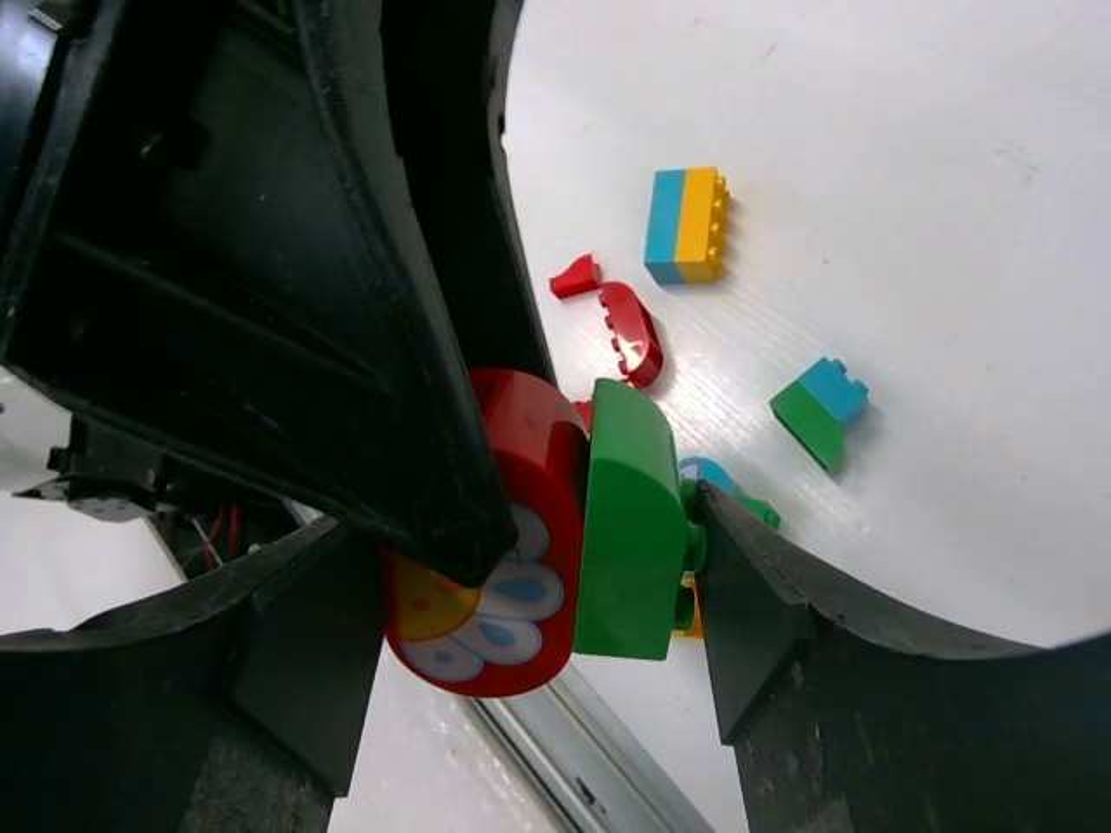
If the robot picked up the green lego @ x=629, y=521, it would carry it to the green-cyan brick @ x=816, y=406 by moving it to the right in the frame.
Relative to the green lego @ x=629, y=521, the blue-yellow brick @ x=686, y=223 in camera depth is farther.
toward the green-cyan brick @ x=816, y=406, the camera-relative depth direction for the green lego @ x=629, y=521: farther
